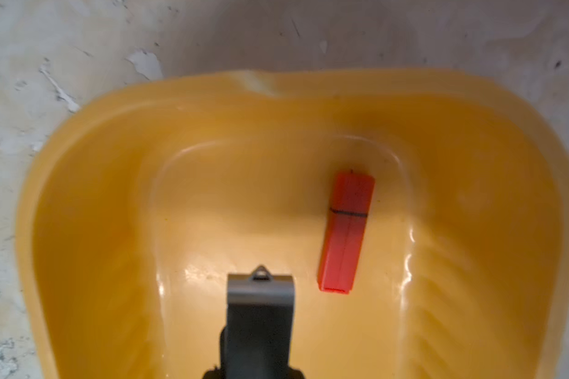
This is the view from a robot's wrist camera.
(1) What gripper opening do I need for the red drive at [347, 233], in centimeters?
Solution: Something like 1.7 cm.
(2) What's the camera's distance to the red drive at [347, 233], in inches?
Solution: Roughly 5.7 in from the viewpoint.
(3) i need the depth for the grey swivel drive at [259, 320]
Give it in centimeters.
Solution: Depth: 7.2 cm.
